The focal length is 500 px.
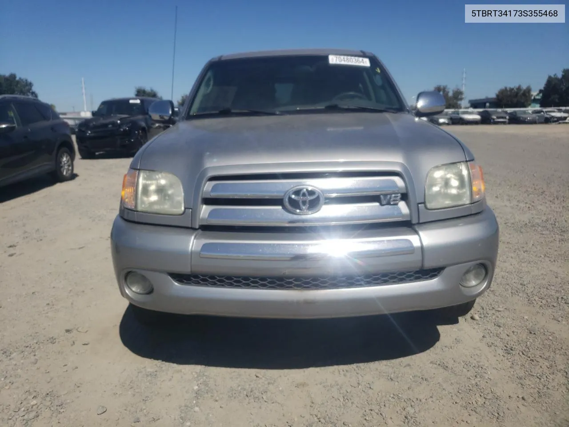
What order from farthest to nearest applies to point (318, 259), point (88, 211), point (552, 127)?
point (552, 127) → point (88, 211) → point (318, 259)

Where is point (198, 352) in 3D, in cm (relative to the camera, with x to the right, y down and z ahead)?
(-51, 82, 293)

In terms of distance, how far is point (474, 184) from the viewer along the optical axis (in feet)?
8.71

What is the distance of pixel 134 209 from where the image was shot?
2.66 metres

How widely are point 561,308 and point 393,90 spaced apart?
6.57 feet

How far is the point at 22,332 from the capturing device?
324 cm

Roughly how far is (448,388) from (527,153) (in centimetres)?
1321

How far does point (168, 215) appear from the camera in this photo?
2.55 meters

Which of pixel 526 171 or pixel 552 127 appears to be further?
pixel 552 127

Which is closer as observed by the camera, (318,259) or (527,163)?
(318,259)

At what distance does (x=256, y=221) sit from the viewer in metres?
2.44

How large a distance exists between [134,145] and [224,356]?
10.9 meters

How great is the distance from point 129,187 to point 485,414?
2121mm

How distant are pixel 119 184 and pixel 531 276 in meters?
7.20

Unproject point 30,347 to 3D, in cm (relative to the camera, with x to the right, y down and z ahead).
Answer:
(-156, 82, 304)

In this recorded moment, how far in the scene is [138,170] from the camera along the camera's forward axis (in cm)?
270

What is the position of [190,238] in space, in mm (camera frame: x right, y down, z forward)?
(-468, 122, 2455)

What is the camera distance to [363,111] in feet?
11.7

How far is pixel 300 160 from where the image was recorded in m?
2.48

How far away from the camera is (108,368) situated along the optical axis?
278cm

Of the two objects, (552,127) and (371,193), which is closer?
(371,193)

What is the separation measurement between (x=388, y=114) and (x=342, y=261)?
59.1 inches

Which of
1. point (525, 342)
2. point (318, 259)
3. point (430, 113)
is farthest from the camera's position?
point (430, 113)
